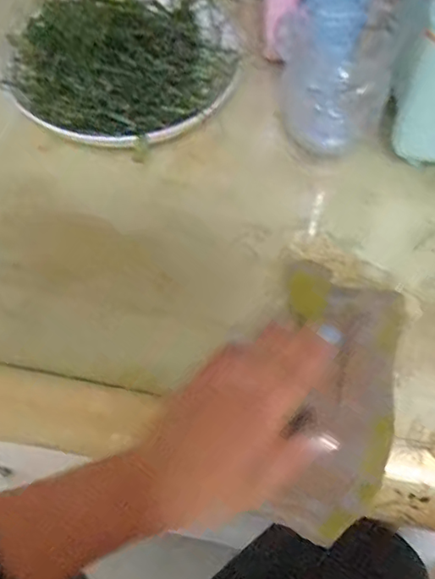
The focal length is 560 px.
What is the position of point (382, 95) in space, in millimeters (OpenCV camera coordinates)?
(135, -151, 517)

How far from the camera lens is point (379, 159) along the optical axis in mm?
527

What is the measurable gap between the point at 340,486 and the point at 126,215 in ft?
0.96

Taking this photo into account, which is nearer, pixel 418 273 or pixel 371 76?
pixel 418 273

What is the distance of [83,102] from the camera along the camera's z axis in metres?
0.51

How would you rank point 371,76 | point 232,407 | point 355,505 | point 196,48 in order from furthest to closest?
point 196,48
point 371,76
point 355,505
point 232,407

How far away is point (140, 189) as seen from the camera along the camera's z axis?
0.53 m

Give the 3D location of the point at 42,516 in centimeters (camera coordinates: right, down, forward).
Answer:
(-9.5, 12.2, 28.1)

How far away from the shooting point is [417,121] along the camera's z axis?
0.48 m

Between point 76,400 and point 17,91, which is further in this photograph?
point 17,91

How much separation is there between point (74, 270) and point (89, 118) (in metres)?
0.12

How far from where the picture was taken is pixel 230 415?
0.32m

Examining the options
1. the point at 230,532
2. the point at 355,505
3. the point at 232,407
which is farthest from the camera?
the point at 230,532

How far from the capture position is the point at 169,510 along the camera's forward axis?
297 millimetres

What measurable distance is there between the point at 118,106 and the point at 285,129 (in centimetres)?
14.4

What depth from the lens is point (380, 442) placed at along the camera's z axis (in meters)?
0.37

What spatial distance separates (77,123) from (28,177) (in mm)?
65

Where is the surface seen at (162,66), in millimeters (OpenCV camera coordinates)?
(-47, -177, 530)

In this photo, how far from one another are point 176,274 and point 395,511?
0.26 m

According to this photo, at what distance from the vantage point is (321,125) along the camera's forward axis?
0.53m

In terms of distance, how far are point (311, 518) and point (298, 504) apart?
0.02 metres

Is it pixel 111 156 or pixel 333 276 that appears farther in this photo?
pixel 111 156

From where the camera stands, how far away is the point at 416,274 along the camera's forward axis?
0.45 metres
